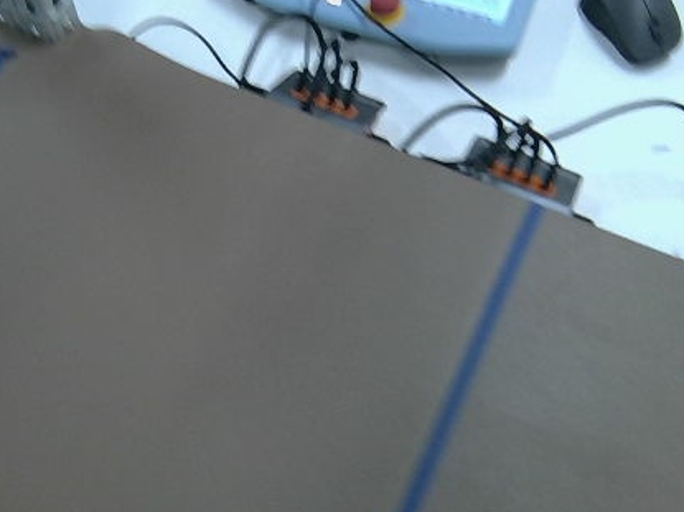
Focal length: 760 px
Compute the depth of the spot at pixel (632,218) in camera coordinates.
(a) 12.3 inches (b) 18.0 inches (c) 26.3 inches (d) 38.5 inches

c

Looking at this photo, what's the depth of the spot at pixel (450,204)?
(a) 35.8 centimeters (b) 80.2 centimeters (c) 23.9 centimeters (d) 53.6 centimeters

d

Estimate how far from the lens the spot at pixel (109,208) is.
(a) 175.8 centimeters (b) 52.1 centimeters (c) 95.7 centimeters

b

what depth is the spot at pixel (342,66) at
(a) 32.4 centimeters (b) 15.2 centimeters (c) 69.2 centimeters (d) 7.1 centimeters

c

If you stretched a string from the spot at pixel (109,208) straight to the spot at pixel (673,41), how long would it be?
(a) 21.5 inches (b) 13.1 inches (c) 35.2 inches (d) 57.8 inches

a

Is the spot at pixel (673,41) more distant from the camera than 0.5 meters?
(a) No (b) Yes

b

